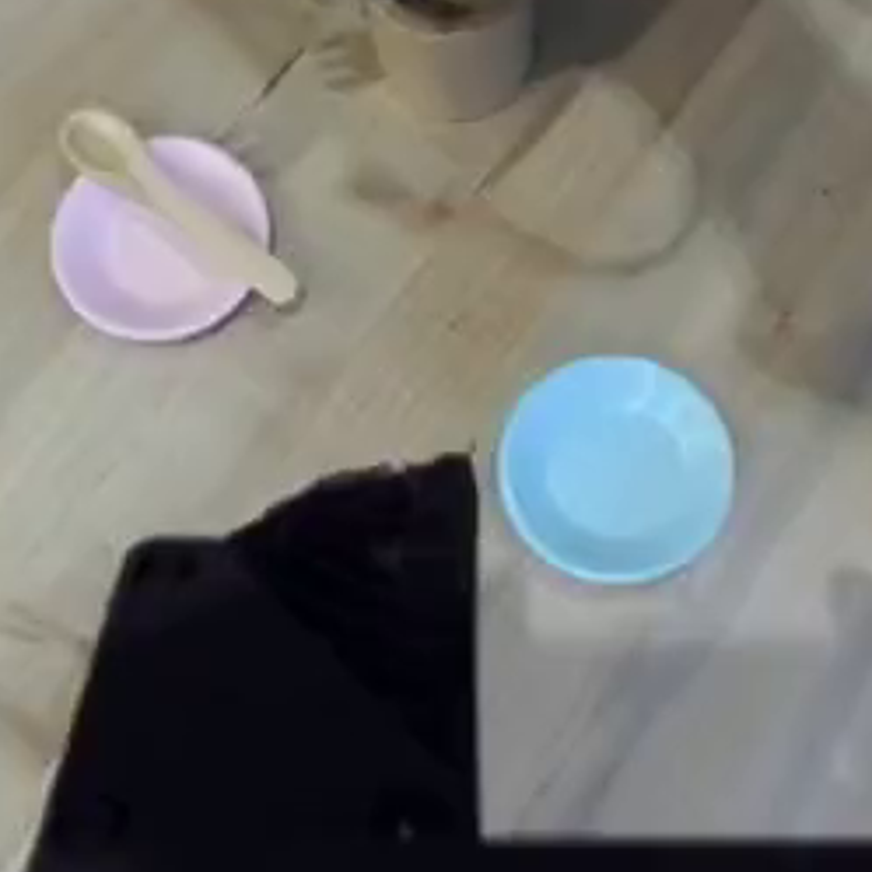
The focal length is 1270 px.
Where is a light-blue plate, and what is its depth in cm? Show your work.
Pixel: (618, 439)
Endpoints: (499, 471), (733, 471)
Apparent size = 733 - 499 = 234 px
Real size: about 7.9 cm
Depth = focal length * real size / apparent size = 1270 * 7.9 / 234 = 42.9 cm
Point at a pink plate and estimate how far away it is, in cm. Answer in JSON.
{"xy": [145, 295], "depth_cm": 46.2}
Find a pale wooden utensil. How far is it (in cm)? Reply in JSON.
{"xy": [106, 148], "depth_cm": 46.7}
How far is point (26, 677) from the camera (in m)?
0.430
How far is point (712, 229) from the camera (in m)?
0.464
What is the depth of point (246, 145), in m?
0.482
